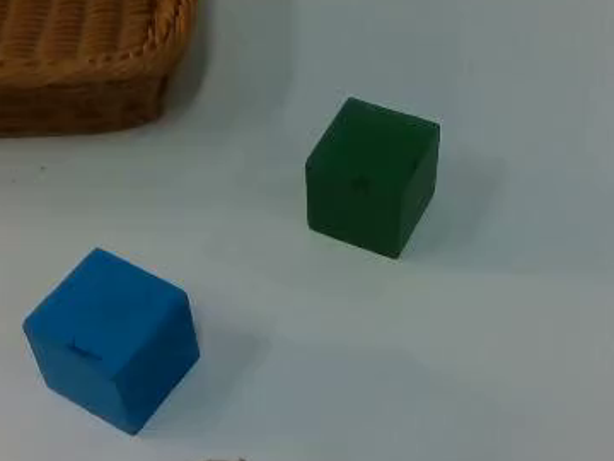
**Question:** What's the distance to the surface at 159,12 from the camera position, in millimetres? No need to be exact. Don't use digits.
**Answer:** five hundred thirty-six millimetres

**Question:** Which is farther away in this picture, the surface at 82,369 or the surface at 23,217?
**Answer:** the surface at 23,217

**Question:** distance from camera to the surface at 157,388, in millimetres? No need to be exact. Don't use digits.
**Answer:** four hundred thirty-nine millimetres

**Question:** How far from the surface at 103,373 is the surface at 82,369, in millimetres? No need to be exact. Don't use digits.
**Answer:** fourteen millimetres

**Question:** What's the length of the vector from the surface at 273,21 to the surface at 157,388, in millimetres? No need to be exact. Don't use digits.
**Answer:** two hundred sixty-seven millimetres

